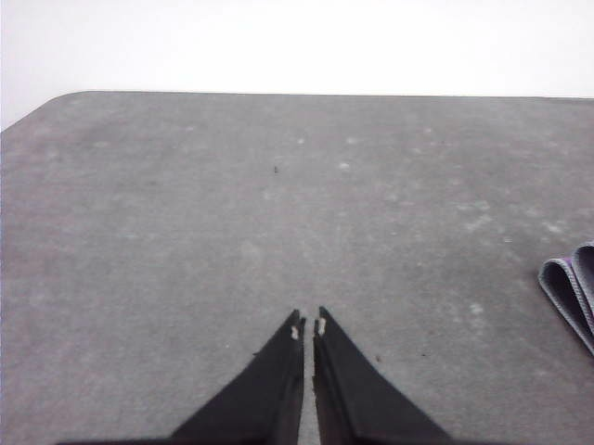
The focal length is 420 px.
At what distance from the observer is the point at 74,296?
29.3 centimetres

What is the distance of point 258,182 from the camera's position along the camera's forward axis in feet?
1.447

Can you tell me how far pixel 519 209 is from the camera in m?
0.407

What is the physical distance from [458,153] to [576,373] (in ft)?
1.050

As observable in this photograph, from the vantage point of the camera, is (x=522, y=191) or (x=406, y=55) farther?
(x=406, y=55)

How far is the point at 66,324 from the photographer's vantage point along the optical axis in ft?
0.889

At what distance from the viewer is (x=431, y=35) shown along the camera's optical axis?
65.0cm

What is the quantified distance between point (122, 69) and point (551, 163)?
24.69 inches

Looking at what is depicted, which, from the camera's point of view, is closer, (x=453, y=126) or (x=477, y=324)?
(x=477, y=324)

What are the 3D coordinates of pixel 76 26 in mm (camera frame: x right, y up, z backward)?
(-349, 294, -636)

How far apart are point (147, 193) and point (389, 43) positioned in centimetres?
44.6

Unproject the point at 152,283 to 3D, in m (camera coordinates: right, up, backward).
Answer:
(-0.113, -0.045, -0.306)

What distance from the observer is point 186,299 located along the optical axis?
292mm

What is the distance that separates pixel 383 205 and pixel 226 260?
0.539 ft

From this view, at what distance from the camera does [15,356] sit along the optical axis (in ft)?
0.816

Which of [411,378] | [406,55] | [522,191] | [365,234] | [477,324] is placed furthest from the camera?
[406,55]

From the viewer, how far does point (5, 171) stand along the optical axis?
0.445m

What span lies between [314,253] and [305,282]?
36mm

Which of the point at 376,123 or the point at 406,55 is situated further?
the point at 406,55

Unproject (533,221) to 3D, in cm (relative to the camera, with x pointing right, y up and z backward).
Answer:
(20.6, 0.1, -38.9)

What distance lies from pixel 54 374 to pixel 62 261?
0.110 metres

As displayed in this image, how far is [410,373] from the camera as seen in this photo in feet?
0.808

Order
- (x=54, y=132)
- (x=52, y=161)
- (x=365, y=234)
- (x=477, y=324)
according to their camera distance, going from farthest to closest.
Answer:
(x=54, y=132) → (x=52, y=161) → (x=365, y=234) → (x=477, y=324)
